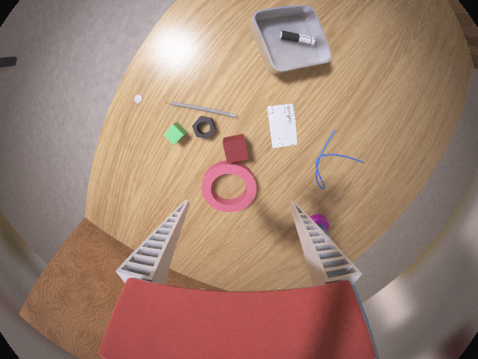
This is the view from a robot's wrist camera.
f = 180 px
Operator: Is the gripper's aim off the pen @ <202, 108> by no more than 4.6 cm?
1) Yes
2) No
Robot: 2
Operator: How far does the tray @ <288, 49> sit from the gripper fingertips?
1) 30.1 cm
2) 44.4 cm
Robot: 1
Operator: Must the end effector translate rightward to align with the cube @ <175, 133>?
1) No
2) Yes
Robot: 1
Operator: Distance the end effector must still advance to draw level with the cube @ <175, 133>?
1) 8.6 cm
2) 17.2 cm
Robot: 2
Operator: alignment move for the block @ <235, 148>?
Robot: Left 0.8 cm / up 0.3 cm.
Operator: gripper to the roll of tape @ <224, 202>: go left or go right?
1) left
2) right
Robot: 1
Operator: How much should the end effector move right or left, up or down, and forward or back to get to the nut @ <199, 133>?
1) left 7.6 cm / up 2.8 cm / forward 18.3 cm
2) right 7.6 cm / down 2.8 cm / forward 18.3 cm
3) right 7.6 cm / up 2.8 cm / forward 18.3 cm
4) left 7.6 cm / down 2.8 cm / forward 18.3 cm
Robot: 1
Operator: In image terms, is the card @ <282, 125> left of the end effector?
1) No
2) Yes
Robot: 1
